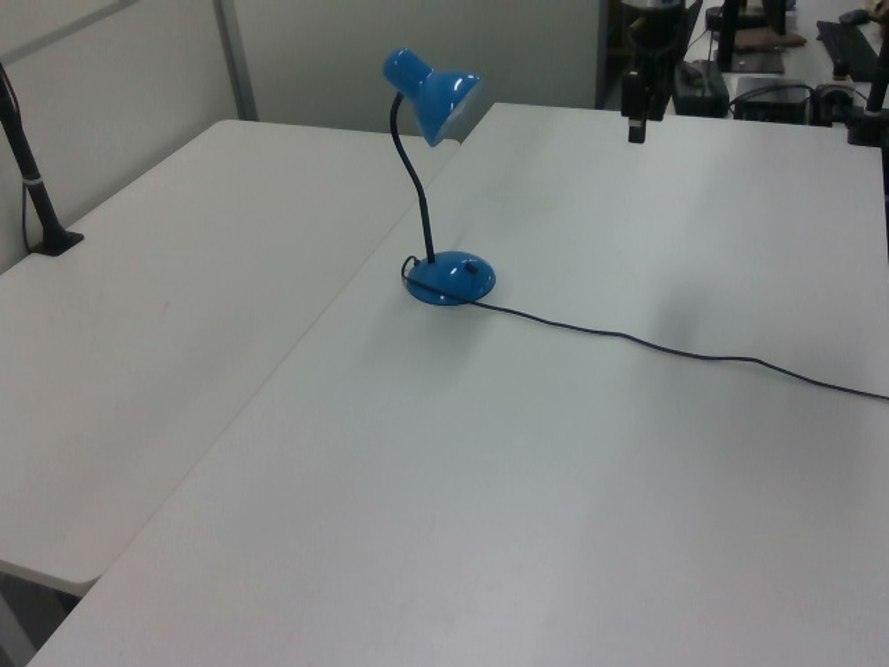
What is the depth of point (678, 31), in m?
1.050
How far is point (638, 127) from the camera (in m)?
1.107
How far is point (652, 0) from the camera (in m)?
1.011
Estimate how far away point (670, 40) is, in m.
1.048
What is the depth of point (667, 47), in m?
1.053
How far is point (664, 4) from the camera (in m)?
1.013
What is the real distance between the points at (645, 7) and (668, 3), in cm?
2.8
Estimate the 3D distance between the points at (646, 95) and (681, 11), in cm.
10.6
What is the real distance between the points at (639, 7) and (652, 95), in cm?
10.9
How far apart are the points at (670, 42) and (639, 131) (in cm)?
11.6
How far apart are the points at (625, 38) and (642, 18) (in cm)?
3.5
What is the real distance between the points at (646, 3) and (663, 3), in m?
0.019
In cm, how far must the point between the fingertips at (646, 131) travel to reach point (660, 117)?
3.7
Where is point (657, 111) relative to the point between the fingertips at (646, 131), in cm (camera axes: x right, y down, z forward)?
1.9, -3.0, 1.5
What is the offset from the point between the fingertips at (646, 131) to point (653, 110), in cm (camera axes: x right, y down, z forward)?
1.4, -3.3, 1.7
